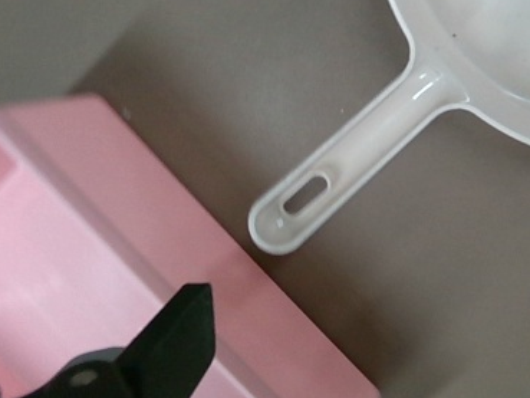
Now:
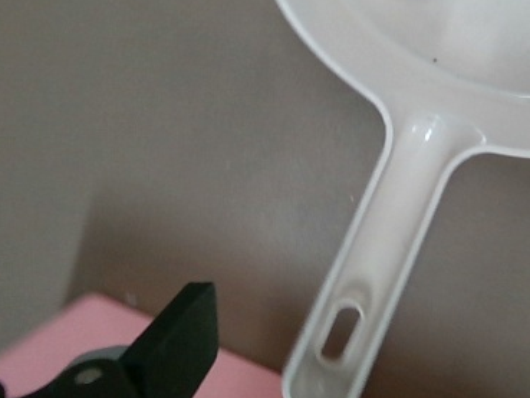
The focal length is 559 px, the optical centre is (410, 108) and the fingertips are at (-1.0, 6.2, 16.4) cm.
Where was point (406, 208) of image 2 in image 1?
[392, 127]
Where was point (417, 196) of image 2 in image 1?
[405, 122]
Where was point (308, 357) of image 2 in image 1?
[274, 201]
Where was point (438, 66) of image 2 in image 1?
[454, 41]
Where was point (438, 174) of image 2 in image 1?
[428, 112]
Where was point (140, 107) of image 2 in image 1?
out of view
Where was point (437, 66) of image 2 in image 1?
[453, 41]
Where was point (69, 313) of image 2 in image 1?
[70, 101]
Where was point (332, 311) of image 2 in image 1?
[307, 175]
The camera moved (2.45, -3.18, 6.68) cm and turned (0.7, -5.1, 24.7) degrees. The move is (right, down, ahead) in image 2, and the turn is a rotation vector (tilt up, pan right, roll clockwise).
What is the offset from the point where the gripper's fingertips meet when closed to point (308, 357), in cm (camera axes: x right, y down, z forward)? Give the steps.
Match in image 1: (274, 201)
Lens distortion: small
Corrected for the turn = (274, 201) rotated by (-0.7, 5.1, -24.7) degrees = (376, 244)
Shift in y = 244 - 357 = -113 px
Pixels from centre = 244 - 108 = 136 px
Depth = (focal length × move down - pixels from centre × move ahead) / shift = (559 × (-3.18) - 136 × 6.68) / (-113) = (-1777.62 - 908.48) / (-113) = -2686.1 / (-113) = 23.8 cm
Right of the camera = (x - centre x) × depth / focal length = (308 - 410) × 23.8 / 559 = -4.3 cm
Down from the camera = (y - centre y) × depth / focal length = (357 - 108) × 23.8 / 559 = 10.6 cm
From the fingertips = (right, down, depth) - fingertips = (-4.3, 10.6, 23.8) - (-1.0, 6.2, 16.4) = (-3.3, 4.4, 7.4) cm
Is that point where the fingertips would close? no
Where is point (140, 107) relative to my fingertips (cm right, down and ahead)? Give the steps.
Match in image 1: out of view, so can't triangulate
Depth ≈ 30.5 cm
Right of the camera ≈ -14.9 cm
Down from the camera ≈ -0.1 cm
From the fingertips = (right, down, depth) - fingertips = (-14.9, -0.1, 30.5) - (-1.0, 6.2, 16.4) = (-13.9, -6.3, 14.1) cm
Is that point where the fingertips would close? no
